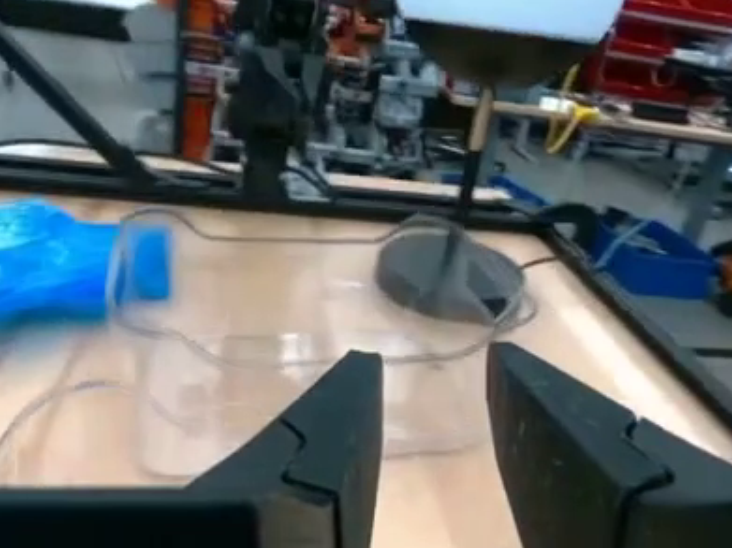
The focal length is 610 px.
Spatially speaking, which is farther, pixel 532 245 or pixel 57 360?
pixel 532 245

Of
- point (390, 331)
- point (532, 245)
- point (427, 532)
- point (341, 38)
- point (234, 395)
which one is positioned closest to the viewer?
point (427, 532)

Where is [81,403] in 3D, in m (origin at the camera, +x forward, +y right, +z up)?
(0.397, -0.185, -0.084)

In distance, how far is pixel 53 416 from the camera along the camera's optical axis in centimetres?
38.3

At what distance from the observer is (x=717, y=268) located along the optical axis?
275.0cm

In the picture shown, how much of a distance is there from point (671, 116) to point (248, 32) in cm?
273.6

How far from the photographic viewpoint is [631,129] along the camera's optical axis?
245.3 cm

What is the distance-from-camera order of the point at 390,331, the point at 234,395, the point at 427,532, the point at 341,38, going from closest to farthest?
the point at 427,532, the point at 234,395, the point at 390,331, the point at 341,38

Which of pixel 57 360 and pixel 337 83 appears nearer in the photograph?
pixel 57 360

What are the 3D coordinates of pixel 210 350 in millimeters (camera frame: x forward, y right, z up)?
(472, -120, -59)

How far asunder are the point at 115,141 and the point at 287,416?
0.69 m

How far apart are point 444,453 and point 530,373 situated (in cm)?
33.3

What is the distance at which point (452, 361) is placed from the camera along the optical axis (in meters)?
0.51

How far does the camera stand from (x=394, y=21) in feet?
7.06

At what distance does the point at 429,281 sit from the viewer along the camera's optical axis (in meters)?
0.58

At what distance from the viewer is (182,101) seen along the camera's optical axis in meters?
2.64

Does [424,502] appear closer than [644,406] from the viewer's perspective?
Yes

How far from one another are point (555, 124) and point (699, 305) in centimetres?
118.8

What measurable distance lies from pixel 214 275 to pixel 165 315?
8.5cm

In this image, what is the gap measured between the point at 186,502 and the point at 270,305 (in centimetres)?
51.6

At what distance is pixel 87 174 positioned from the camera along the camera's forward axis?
718mm

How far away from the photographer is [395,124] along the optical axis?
7.617ft

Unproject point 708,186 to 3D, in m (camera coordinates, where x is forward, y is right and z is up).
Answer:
(3.023, 1.744, 0.448)
